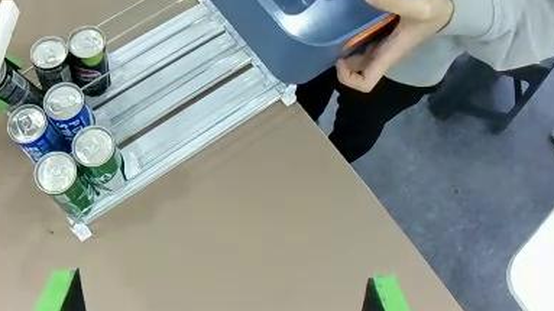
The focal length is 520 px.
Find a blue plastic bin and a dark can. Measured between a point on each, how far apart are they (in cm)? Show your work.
Blue plastic bin: at (320, 18), depth ≈ 59.4 cm
Dark can: at (88, 61), depth ≈ 67.3 cm
Offset in the image plane ≈ 29.4 cm
Depth offset = 67.3 - 59.4 = 7.9 cm
Total distance = √(offset in the image plane² + depth offset²) = √(29.4² + 7.9²) = 30.4 cm
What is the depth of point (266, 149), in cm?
75.4
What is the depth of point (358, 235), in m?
0.712
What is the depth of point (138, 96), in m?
0.778
